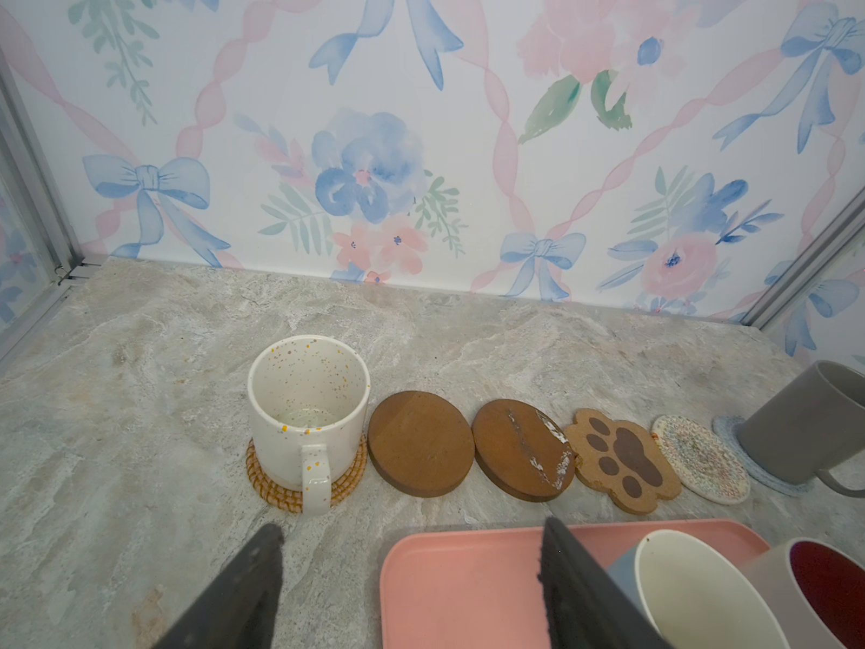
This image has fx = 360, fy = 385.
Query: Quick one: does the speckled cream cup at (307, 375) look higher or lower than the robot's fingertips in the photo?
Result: higher
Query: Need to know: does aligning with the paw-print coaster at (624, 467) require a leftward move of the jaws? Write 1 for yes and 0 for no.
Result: 0
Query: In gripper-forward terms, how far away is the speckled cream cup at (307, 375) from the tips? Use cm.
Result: 21.1 cm
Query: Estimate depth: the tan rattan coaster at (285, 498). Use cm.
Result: 30.1 cm
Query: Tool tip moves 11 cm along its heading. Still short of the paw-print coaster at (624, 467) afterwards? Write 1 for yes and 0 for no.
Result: 1
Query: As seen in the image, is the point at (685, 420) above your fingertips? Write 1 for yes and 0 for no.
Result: 1
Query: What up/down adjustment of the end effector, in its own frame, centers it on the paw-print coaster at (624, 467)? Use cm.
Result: down: 21.0 cm
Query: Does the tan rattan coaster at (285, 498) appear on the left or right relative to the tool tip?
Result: left
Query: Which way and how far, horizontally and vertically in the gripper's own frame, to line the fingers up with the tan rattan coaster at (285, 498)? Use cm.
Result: left: 10.0 cm and down: 16.4 cm
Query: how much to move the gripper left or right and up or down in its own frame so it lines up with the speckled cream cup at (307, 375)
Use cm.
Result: left: 8.9 cm and down: 9.2 cm
